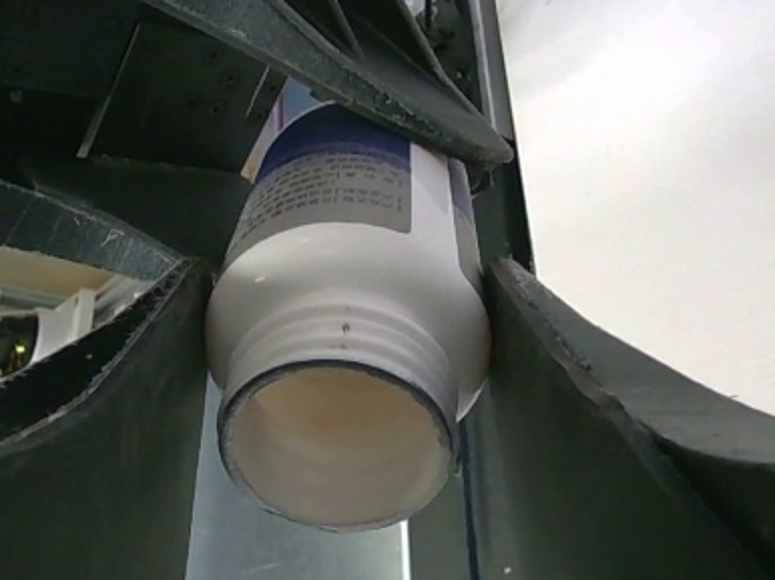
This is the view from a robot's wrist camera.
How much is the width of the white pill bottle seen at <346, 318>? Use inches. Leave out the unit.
1.8
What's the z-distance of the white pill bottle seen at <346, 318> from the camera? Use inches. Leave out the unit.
4.5
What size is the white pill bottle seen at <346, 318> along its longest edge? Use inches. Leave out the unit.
2.7
